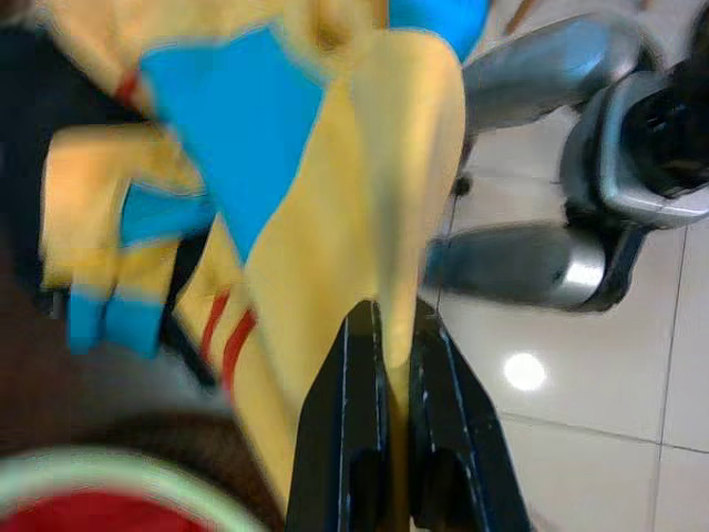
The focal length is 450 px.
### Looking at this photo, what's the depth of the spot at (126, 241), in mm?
263 millimeters.

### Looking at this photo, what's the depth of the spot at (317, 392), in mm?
75 millimeters.

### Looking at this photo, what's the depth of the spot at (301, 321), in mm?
117 millimeters.

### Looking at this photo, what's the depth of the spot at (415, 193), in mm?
83 millimeters.

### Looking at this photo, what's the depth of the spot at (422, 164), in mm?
84 millimeters.

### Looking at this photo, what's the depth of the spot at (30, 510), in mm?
263 millimeters.

